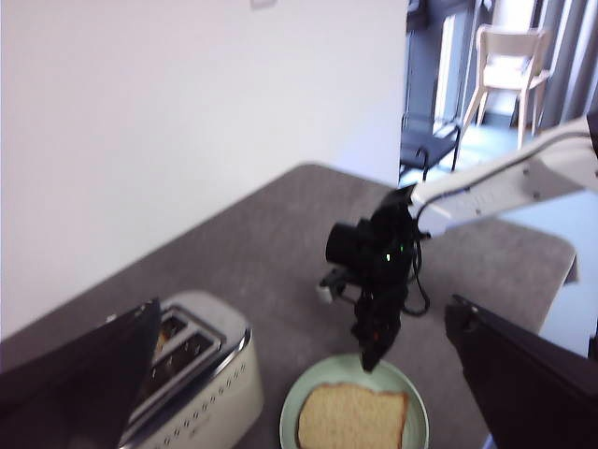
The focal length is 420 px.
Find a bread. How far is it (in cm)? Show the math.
Location: (343, 415)
Opposite edges: (299, 416), (405, 416)
Apparent size = 405 - 299 = 106 px
True size: about 15.5 cm
Distance = focal length * true size / apparent size = 420 * 15.5 / 106 = 61.4 cm
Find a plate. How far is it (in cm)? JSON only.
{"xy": [339, 369], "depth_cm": 70.3}
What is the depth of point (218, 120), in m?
1.046
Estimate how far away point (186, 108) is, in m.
0.964
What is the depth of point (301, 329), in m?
0.786
